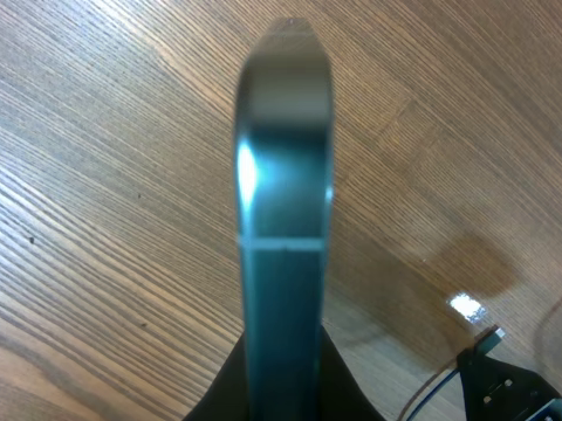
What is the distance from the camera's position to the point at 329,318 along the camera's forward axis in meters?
0.325

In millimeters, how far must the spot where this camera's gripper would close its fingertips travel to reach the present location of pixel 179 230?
211

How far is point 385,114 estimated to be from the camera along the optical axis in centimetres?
29.0

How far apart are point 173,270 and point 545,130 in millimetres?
325

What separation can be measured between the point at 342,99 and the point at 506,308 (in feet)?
0.816

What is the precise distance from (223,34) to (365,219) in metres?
0.175

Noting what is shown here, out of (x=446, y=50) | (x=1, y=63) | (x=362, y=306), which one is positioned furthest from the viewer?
(x=362, y=306)

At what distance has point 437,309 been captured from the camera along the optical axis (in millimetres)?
338

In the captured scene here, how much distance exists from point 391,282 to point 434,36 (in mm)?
198

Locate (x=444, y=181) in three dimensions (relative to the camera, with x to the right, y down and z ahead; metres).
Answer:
(0.134, -0.024, 0.309)

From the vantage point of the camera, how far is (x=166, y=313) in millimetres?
305

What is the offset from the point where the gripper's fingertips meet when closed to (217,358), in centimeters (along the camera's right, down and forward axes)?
(-5.5, 9.1, 22.6)

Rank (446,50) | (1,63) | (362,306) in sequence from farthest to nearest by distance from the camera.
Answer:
(362,306) > (446,50) > (1,63)

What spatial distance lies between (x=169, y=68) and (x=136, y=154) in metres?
0.065

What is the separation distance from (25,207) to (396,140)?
27.9cm

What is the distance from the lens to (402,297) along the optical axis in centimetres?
33.0

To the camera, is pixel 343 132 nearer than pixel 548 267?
Yes

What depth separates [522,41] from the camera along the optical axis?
29.0 centimetres

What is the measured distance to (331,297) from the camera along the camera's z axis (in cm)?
32.1

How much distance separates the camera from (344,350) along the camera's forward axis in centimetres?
33.6

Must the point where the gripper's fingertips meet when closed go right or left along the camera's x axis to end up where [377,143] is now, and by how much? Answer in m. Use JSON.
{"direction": "right", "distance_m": 0.075}

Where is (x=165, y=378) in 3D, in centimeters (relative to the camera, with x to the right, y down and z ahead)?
(-9.7, 14.1, 31.9)

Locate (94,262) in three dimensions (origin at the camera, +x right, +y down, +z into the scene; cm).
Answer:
(-14.1, 3.9, 28.7)

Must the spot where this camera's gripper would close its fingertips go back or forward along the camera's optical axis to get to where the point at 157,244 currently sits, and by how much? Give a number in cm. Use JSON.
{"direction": "forward", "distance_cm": 19.5}

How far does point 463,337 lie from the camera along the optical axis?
350 mm

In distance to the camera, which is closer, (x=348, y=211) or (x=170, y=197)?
(x=170, y=197)

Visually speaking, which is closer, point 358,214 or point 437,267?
point 358,214
